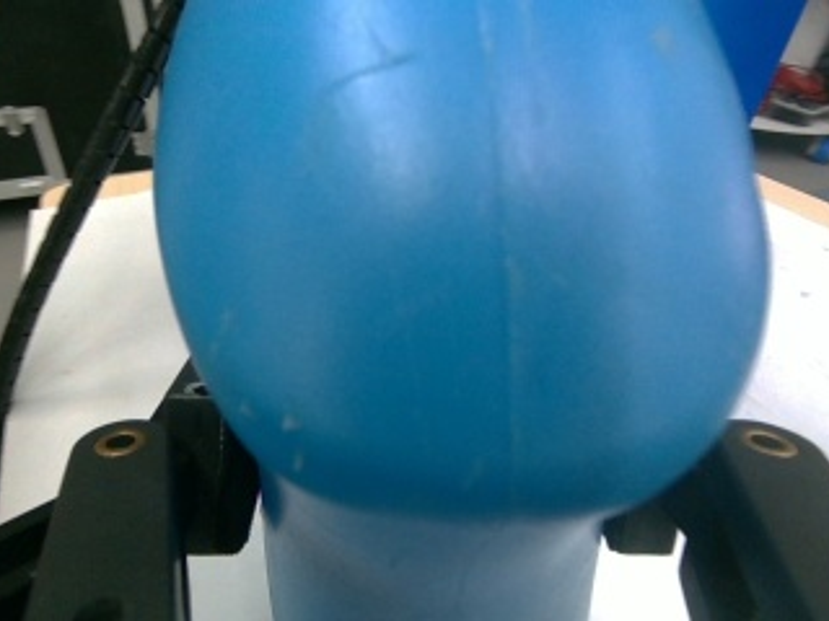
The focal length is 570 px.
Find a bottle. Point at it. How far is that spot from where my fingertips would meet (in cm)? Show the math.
Where the fingertips would meet: pixel (398, 342), depth ≈ 11.2 cm
Bottle: pixel (459, 218), depth ≈ 4.5 cm
Forward = object depth - fingertip depth = 4.5 - 11.2 = -6.7 cm
Right of the fingertips ≈ 0.0 cm
Down from the fingertips ≈ -1.4 cm
Total distance = √(forward² + right² + down²) = √((-6.7)² + 0.0² + (-1.4)²) = 6.8 cm
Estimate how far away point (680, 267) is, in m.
0.05
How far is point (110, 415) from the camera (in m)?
0.24
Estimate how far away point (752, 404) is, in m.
0.24
